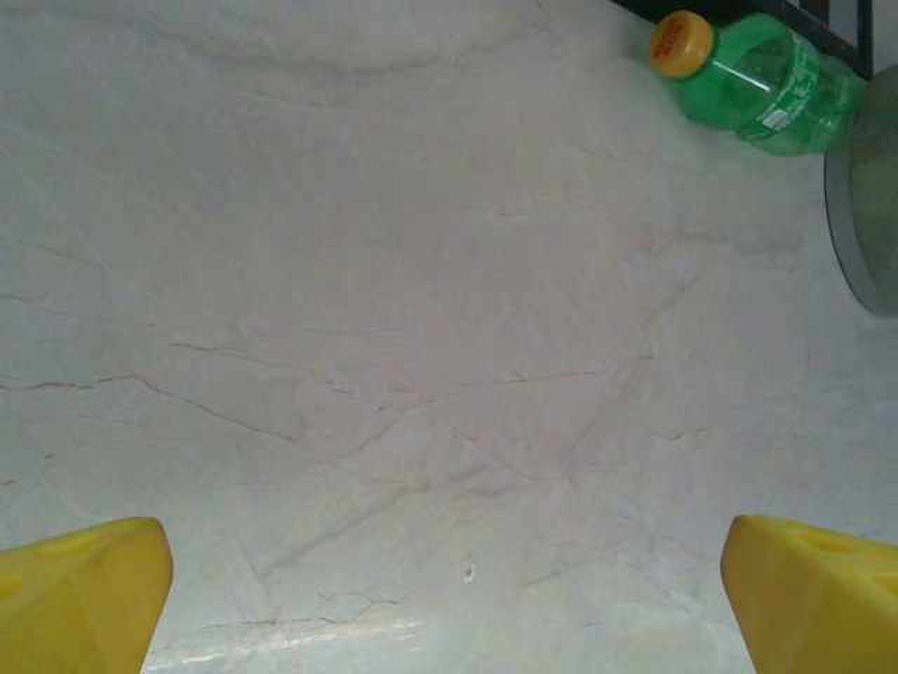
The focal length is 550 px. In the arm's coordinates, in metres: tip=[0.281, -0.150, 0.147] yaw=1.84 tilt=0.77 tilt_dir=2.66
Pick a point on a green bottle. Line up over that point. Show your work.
Green bottle: pixel (749, 77)
Where the gripper would land: (247, 460)
Offset right in the picture ~ 0.242 m
Offset up in the picture ~ 0.190 m
Picture right, in the arm's axes = (cos(yaw), sin(yaw)) = (cos(1.84), sin(1.84)) = (-0.266, 0.964)
Picture up, in the arm's axes = (-sin(yaw), cos(yaw)) = (-0.964, -0.266)
Move = offset right * picture right + offset up * picture up = 0.242 * (-0.266, 0.964) + 0.190 * (-0.964, -0.266) = (-0.248, 0.183) m
Goal = tip + move = (0.281, -0.150) + (-0.248, 0.183) = (0.033, 0.033) m
Length of the move = sqrt((-0.248)**2 + 0.183**2) = 0.308 m
Lined up before moving (within 0.02 m)? 0.308 >= 0.02, so no
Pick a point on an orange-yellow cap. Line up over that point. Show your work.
Orange-yellow cap: pixel (681, 42)
Where the gripper would land: (247, 460)
Offset right in the picture ~ 0.200 m
Offset up in the picture ~ 0.202 m
Picture right, in the arm's axes = (cos(yaw), sin(yaw)) = (cos(1.84), sin(1.84)) = (-0.266, 0.964)
Picture up, in the arm's axes = (-sin(yaw), cos(yaw)) = (-0.964, -0.266)
Move = offset right * picture right + offset up * picture up = 0.200 * (-0.266, 0.964) + 0.202 * (-0.964, -0.266) = (-0.248, 0.139) m
Goal = tip + move = (0.281, -0.150) + (-0.248, 0.139) = (0.033, -0.011) m
Length of the move = sqrt((-0.248)**2 + 0.139**2) = 0.284 m
Lined up before moving (within 0.02 m)? 0.284 >= 0.02, so no
